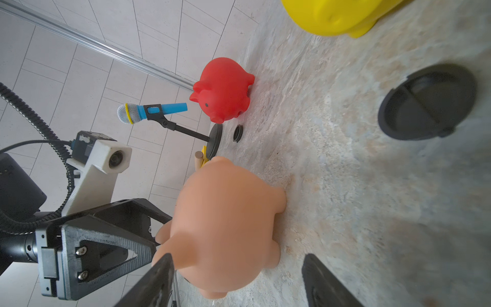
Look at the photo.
How far should the fingers shift up or down, in the wrist frame, to be in line with the red piggy bank @ (222, 85)?
up 2.5 in
does the gripper need to shift right to line up with the red piggy bank @ (222, 85)
True or false?
false
Approach-axis distance from fingertips to the red piggy bank @ (222, 85), please.
11.6 in
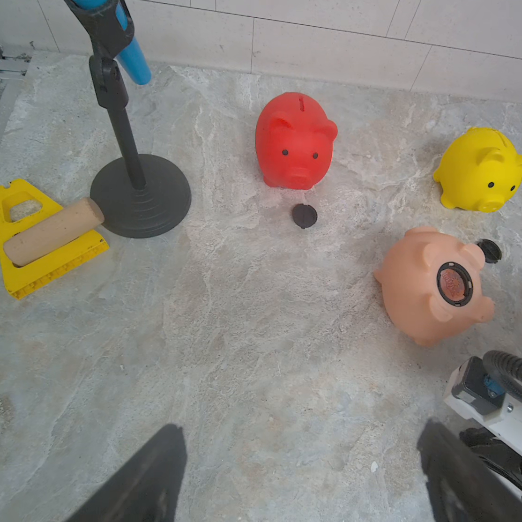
How far should the fingers shift up or down, in the wrist frame, to be in line with the red pig @ (295, 128)?
up 1.8 in
does the gripper need to shift right to line up with the red pig @ (295, 128)
True or false?
false
Approach-axis distance from fingertips to the red pig @ (295, 128), please.
13.0 in
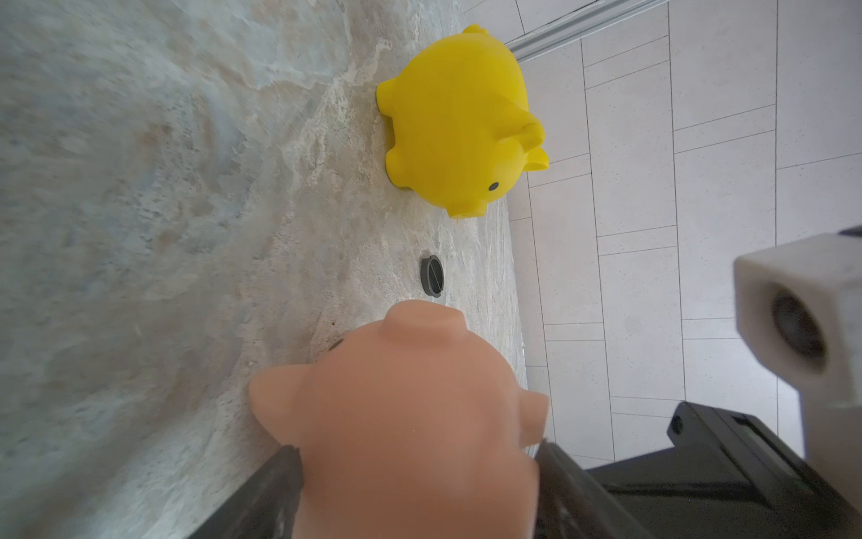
How far should the fingers shift up or down, in the wrist frame, to be in line with the yellow piggy bank @ (468, 131)?
up 3.2 in
does the gripper need to shift right to line up with the yellow piggy bank @ (468, 131)
True or false?
true
Approach-axis distance from fingertips to the yellow piggy bank @ (468, 131), please.
6.1 in
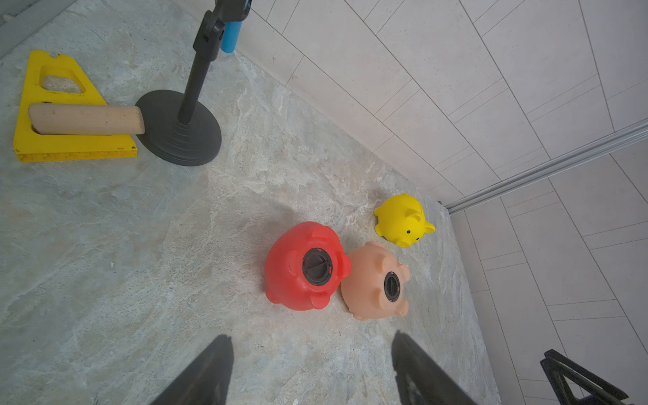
does the gripper need to shift right to line up with the yellow piggy bank @ (403, 225)
True or false?
true
Approach-axis distance from fingertips to the yellow piggy bank @ (403, 225), please.
14.3 in
